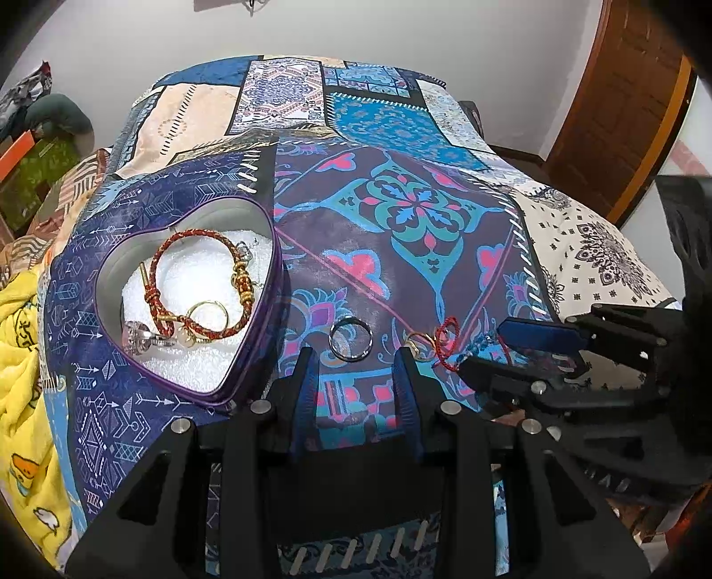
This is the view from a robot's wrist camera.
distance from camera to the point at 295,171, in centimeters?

17.4cm.

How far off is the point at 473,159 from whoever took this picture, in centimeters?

41.7cm.

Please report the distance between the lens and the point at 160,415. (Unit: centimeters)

9.2cm.

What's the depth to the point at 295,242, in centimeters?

15.3cm.

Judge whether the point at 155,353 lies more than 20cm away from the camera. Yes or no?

No.

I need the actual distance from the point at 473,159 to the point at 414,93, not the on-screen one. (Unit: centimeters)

24.2cm.

